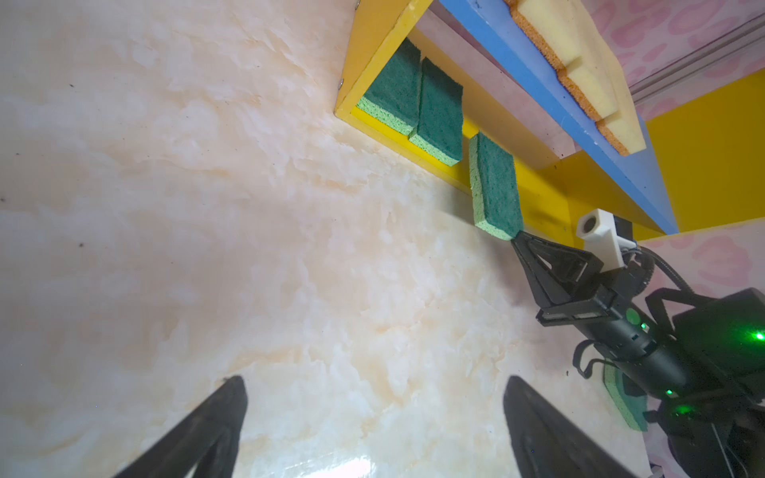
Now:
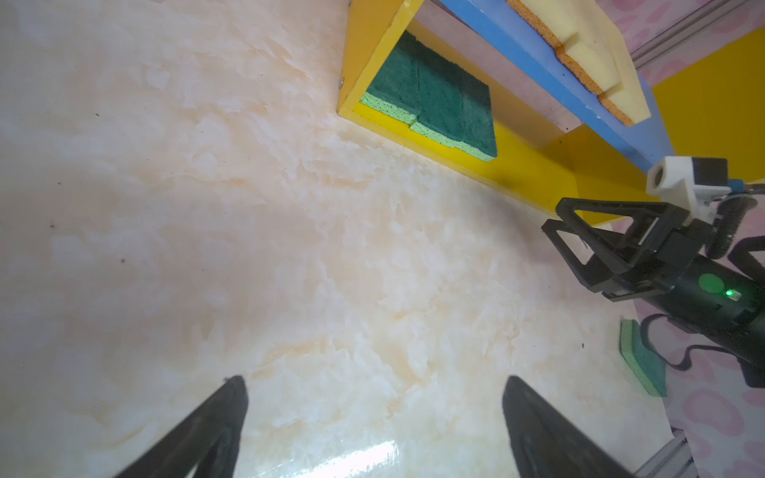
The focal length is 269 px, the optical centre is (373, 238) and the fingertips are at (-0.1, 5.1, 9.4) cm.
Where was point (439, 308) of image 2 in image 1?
[424, 324]
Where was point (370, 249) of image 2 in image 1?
[357, 256]
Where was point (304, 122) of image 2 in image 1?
[298, 119]
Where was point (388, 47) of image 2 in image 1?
[389, 50]
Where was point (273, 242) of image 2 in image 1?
[252, 240]
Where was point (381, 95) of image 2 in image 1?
[378, 101]
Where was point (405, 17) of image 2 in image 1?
[409, 20]
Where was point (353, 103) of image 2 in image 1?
[350, 105]
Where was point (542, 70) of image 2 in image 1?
[544, 89]
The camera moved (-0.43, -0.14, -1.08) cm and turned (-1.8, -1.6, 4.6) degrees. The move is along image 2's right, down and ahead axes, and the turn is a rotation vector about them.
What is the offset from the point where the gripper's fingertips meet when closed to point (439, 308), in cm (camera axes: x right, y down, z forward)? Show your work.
Same point in image 1: (424, 324)
Lens distortion: small
Corrected for the turn = (424, 324) rotated by (1.8, 1.6, -4.6) degrees = (438, 311)
Disparity in y = 311 - 308 = 3 px, too small to triangulate
Depth ~ 28.9 cm
Right of the camera ~ 7.1 cm
Down from the camera ~ 7.1 cm
Offset = (right, down, depth) - fingertips = (7.1, 7.1, 28.9) - (-0.1, 5.1, 9.4) = (7.2, 2.0, 19.5) cm
If I closed now, would that point be between the fingertips? no
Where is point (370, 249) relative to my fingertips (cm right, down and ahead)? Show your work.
Same point in image 1: (357, 256)
Lens distortion: small
Corrected for the turn = (357, 256) rotated by (1.8, 1.6, -4.6) degrees = (366, 248)
Disparity in x = 366 - 370 = -4 px, too small to triangulate
Depth ~ 26.5 cm
Right of the camera = (x - centre x) * depth / focal length = (370 - 373) * 26.5 / 269 = -0.3 cm
Down from the camera = (y - centre y) * depth / focal length = (249 - 238) * 26.5 / 269 = 1.1 cm
Offset = (right, down, depth) - fingertips = (-0.3, 1.1, 26.5) - (-0.1, 5.1, 9.4) = (-0.2, -4.0, 17.1) cm
If I closed now, would that point be between the fingertips? no
